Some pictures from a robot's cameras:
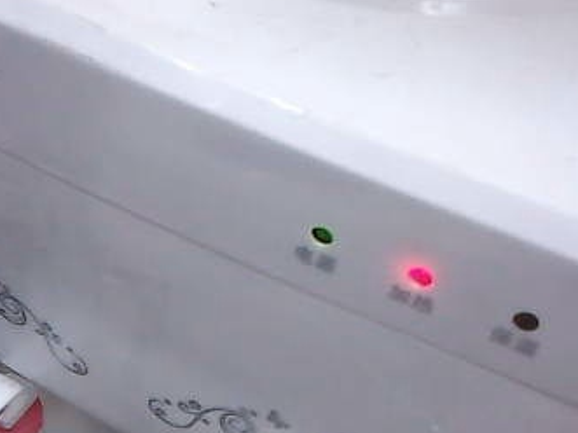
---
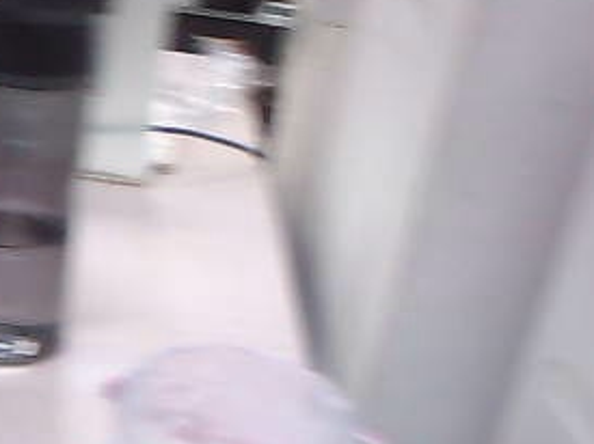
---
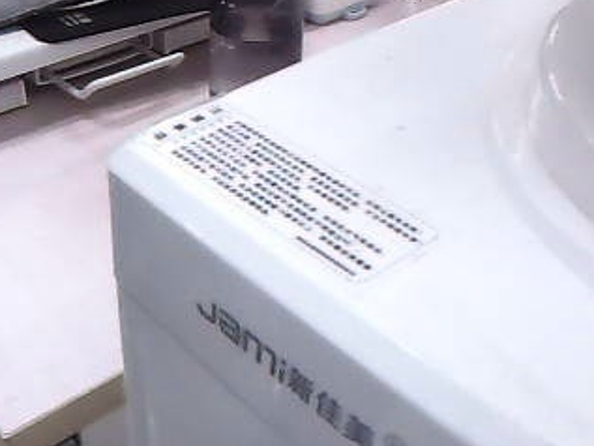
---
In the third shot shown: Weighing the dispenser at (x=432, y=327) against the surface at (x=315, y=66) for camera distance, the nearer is the dispenser at (x=432, y=327).
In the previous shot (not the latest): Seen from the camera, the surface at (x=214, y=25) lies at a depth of 3351 mm.
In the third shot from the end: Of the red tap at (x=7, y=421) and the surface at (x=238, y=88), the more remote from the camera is the red tap at (x=7, y=421).
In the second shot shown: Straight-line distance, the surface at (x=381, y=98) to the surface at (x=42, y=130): 241 mm.
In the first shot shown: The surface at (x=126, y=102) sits 183 mm from the camera.
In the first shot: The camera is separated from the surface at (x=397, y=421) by 203 mm.
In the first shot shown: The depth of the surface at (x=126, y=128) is 187 mm.
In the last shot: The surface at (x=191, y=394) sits 230 mm from the camera.
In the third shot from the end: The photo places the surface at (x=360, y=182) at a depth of 166 mm.
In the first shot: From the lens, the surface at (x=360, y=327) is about 189 mm away.
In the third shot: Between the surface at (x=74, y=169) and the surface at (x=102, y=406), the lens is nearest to the surface at (x=102, y=406).
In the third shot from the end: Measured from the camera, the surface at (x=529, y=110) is 181 mm away.
